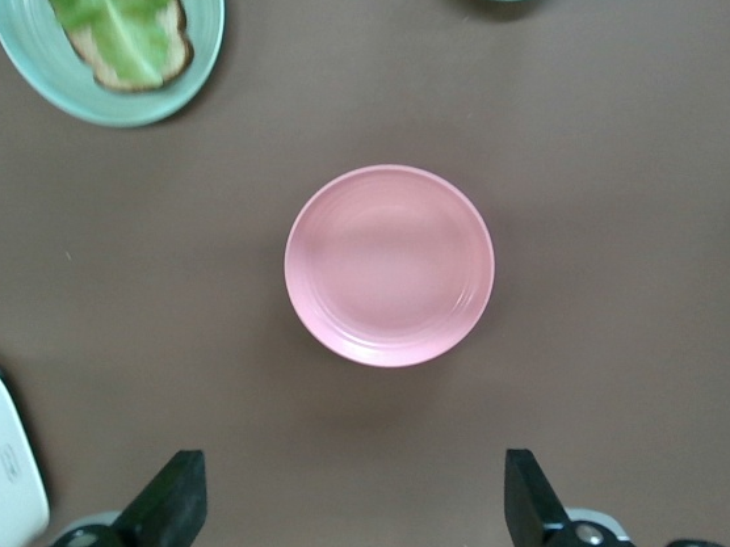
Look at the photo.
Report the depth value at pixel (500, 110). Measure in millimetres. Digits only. 457
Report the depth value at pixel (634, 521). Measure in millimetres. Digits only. 564
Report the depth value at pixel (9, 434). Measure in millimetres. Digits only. 550
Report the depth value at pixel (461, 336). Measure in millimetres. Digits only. 489
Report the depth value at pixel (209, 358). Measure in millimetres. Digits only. 543
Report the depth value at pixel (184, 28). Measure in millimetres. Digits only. 452
